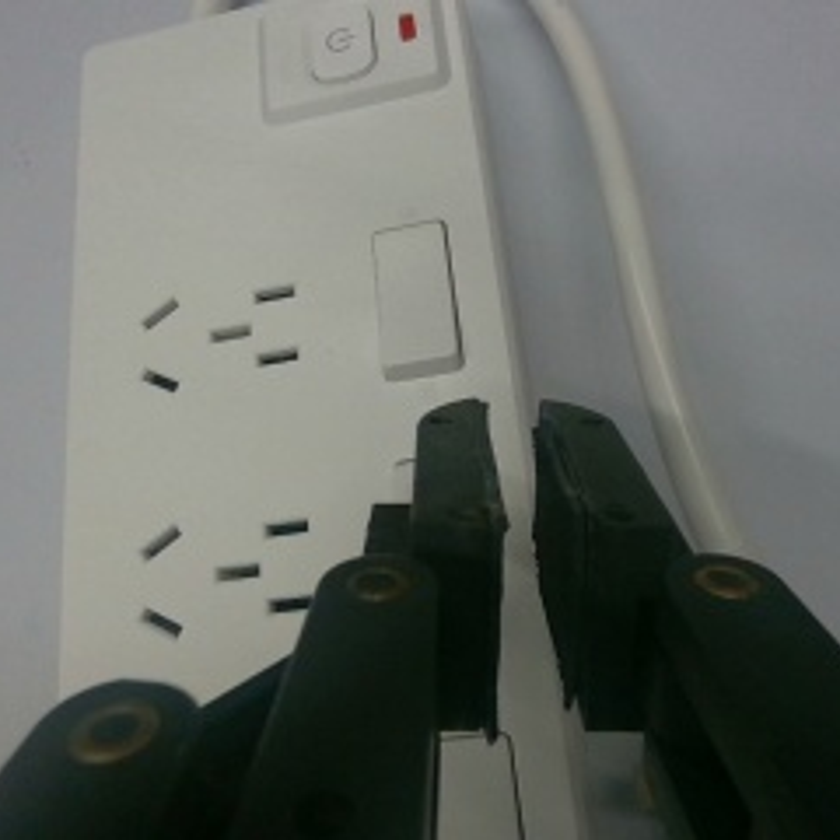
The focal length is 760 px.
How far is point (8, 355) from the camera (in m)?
0.181
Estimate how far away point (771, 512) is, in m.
0.138
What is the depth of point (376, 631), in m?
0.065
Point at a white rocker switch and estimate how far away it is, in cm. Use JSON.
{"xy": [411, 250], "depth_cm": 13.9}
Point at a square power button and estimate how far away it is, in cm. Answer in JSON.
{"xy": [355, 54], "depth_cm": 15.3}
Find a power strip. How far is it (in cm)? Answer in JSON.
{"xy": [292, 306], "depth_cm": 14.1}
